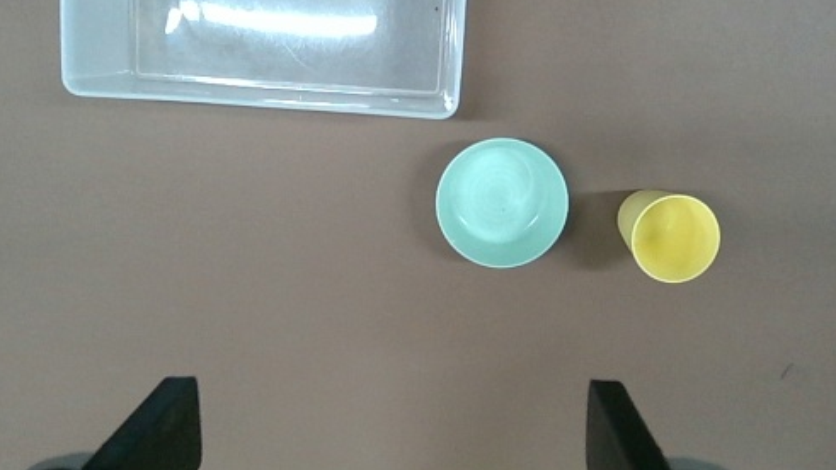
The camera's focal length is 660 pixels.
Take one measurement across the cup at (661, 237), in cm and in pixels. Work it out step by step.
True size ≈ 8.3 cm
Opposite edges: (622, 237), (721, 237)
Size in pixels = 721 - 622 = 99 px
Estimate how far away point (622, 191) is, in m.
0.642
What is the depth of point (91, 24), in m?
0.561
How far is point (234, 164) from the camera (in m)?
0.638
